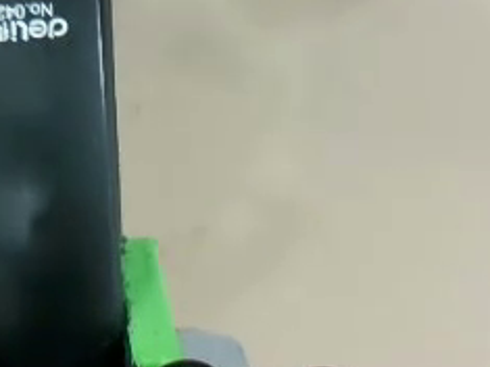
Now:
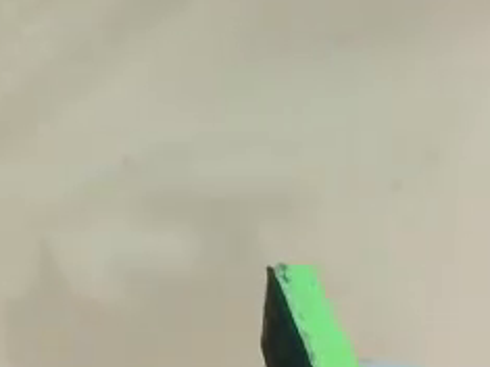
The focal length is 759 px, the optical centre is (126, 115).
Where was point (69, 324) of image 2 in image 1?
out of view
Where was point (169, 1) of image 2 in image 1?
out of view
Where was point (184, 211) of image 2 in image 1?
out of view
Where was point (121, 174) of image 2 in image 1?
out of view
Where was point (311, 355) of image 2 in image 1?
on the gripper
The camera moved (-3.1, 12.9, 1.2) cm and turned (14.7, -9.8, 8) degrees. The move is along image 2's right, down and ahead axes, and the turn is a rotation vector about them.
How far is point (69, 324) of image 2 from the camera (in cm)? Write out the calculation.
In image 1: out of view, so can't triangulate
Depth ≈ 36.9 cm
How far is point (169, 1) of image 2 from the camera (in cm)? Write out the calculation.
In image 1: out of view, so can't triangulate
Depth ≈ 38.3 cm
